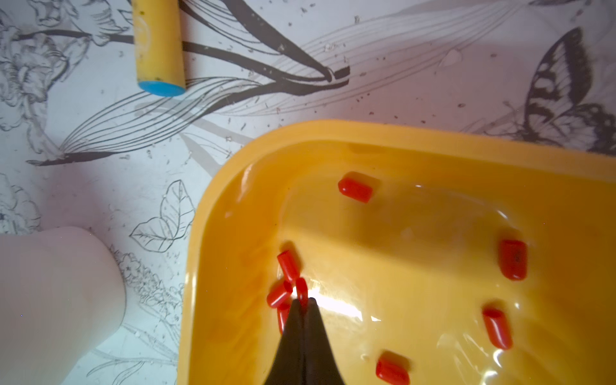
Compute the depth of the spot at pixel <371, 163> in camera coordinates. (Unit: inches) 4.6 inches or so.
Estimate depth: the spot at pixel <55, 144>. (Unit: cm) About 17.7 centimeters.
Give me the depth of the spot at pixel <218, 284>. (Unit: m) Depth: 0.095 meters.
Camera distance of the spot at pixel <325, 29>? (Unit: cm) Roughly 12.3 centimeters from the viewpoint.
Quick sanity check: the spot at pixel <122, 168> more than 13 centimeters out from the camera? yes
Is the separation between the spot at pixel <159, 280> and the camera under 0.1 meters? no
